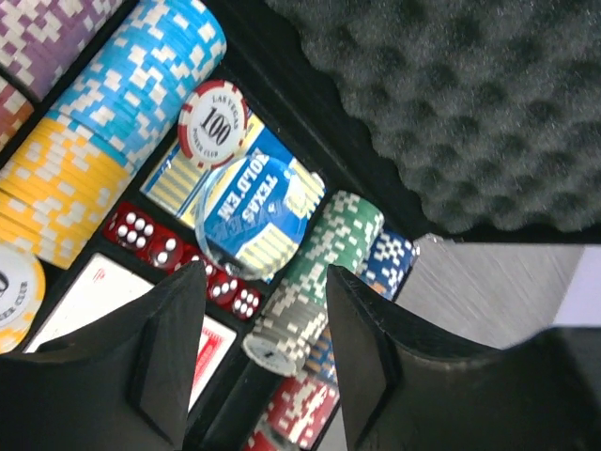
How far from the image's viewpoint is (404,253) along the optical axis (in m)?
0.273

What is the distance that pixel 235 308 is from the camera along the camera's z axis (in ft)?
0.715

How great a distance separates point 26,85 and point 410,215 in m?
0.229

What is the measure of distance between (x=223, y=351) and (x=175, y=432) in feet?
0.396

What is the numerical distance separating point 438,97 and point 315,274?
11.1 cm

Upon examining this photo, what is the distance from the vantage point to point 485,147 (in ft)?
0.721

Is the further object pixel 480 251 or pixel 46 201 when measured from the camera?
pixel 480 251

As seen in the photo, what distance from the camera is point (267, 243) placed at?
0.710ft

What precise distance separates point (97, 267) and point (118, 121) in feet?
0.213

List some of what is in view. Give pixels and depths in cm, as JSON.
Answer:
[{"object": "tray", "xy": [266, 282], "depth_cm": 22.7}, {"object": "blue card deck", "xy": [259, 211], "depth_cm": 20.9}]

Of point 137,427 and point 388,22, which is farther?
point 388,22

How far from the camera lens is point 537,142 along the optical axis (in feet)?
0.670

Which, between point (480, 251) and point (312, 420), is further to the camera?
point (480, 251)

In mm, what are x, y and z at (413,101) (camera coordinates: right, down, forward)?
(57, -64, 212)

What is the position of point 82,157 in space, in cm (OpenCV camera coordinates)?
(-7.8, -2.4, 13.9)

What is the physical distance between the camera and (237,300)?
0.218 meters

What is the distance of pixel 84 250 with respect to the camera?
0.543 ft

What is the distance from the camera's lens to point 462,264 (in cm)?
41.9
